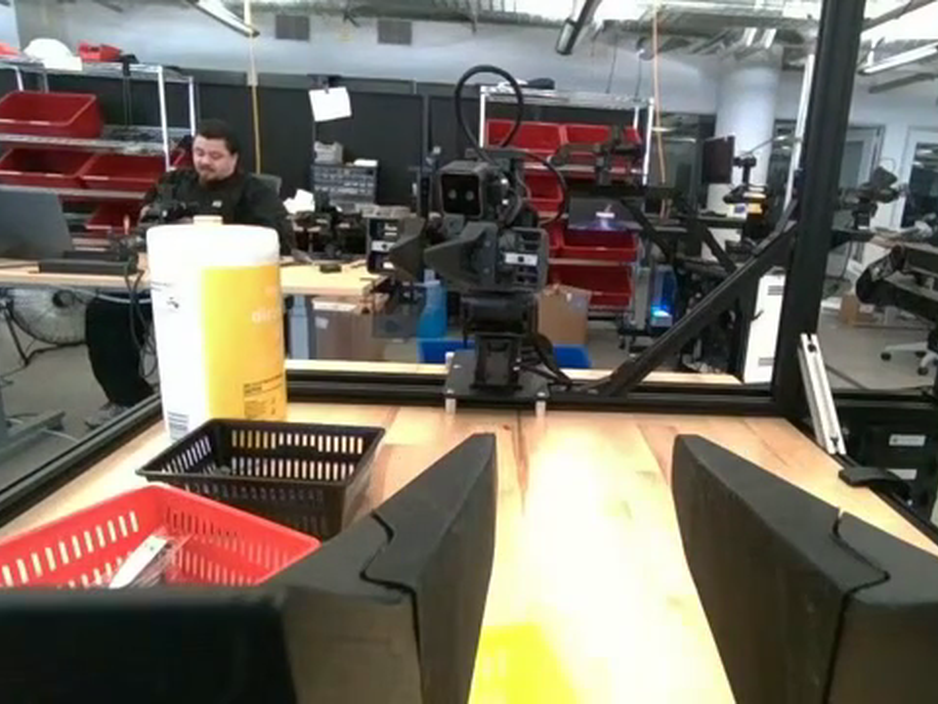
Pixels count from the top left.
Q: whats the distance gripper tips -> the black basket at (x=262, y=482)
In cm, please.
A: 39.5 cm.
